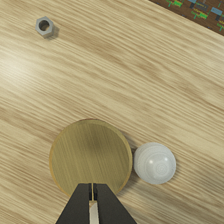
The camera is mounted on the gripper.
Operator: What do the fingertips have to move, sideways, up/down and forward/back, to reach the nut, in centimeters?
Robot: left by 5.4, up by 15.6, forward by 8.4
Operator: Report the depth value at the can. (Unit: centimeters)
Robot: 16.7
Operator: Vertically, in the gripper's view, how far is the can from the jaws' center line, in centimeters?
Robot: up by 0.7
